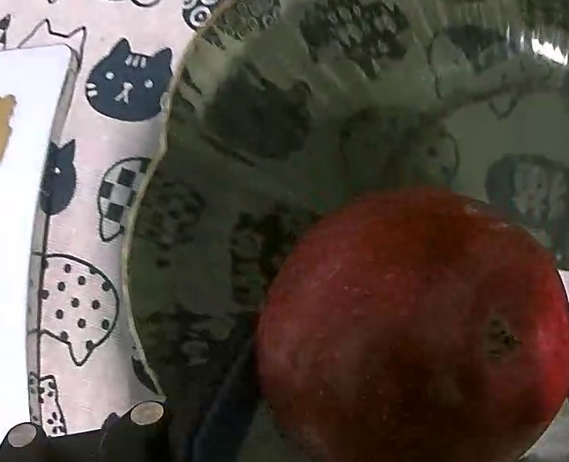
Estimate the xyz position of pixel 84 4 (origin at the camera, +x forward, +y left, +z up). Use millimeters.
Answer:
(178, 94, 94)

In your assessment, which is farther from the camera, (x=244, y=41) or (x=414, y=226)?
(x=244, y=41)

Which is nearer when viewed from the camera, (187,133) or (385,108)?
(187,133)

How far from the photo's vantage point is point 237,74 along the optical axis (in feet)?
0.518

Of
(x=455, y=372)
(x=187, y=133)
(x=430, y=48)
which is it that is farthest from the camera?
(x=430, y=48)

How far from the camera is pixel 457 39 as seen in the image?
0.525ft

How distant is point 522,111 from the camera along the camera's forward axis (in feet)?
0.500

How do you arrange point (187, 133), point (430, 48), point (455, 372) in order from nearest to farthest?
point (455, 372) < point (187, 133) < point (430, 48)

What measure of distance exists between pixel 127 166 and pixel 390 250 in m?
0.118

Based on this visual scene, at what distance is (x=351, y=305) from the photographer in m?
0.080

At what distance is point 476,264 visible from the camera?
3.14 inches

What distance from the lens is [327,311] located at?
0.082 m

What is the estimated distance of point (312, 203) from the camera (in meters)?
0.160

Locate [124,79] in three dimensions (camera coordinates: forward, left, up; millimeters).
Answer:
(173, 66, 57)

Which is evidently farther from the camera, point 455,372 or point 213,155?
point 213,155

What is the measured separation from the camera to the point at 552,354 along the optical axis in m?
0.077

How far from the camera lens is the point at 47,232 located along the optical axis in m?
0.164

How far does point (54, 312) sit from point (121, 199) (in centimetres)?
4.9

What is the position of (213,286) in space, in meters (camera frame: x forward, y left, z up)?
(0.153, 0.024, -0.018)

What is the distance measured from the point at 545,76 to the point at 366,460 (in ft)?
0.496

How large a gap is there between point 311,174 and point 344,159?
0.013 m

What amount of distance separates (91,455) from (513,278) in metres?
0.088

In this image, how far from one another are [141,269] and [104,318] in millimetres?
47
